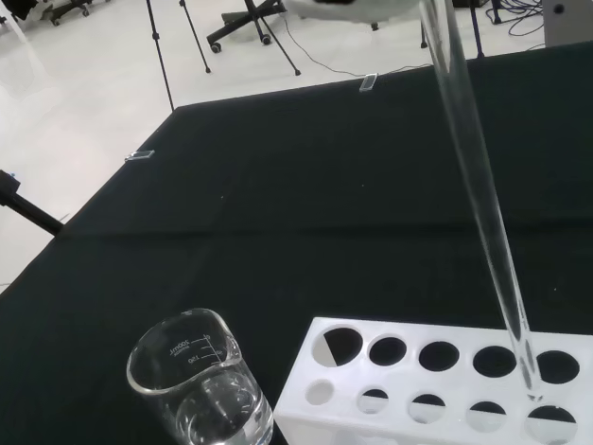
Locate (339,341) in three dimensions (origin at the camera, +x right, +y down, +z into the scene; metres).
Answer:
(0.026, 0.073, 0.356)

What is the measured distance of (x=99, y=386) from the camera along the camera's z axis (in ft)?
1.664

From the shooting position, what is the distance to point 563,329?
404 millimetres

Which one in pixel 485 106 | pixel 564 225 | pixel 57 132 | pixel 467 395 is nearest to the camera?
pixel 467 395

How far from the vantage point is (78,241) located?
0.724 m

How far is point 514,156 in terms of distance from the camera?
577mm

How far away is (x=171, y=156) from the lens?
83.6 cm

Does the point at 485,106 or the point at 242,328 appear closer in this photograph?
the point at 242,328

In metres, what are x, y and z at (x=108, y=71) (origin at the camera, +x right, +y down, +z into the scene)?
(-1.276, -1.025, 3.965)

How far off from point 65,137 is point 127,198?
106.40 inches

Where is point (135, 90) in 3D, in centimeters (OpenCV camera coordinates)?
(-96.0, -79.0, 348.3)

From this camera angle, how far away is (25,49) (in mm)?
5333

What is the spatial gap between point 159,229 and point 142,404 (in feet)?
0.842

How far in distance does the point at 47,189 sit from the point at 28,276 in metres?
2.243

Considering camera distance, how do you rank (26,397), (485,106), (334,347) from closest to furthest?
(334,347)
(26,397)
(485,106)

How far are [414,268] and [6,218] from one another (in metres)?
2.569

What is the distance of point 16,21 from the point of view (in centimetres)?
595.6

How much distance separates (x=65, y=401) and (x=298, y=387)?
0.911 ft

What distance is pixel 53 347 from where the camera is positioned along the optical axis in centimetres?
57.4

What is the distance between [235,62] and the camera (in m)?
3.295

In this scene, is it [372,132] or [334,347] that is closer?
[334,347]

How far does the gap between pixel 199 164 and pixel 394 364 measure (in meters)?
0.533

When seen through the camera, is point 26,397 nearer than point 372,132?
Yes
